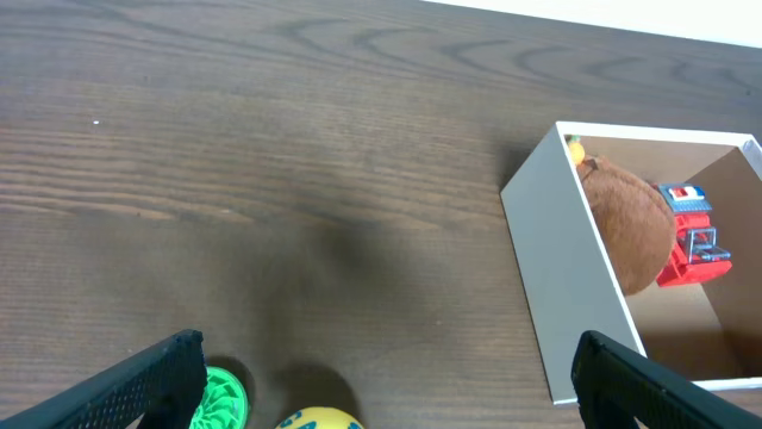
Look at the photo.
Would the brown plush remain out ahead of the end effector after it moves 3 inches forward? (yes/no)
yes
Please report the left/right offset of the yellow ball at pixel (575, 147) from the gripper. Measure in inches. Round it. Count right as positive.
6
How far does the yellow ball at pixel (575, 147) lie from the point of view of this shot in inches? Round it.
12
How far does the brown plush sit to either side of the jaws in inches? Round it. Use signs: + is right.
7
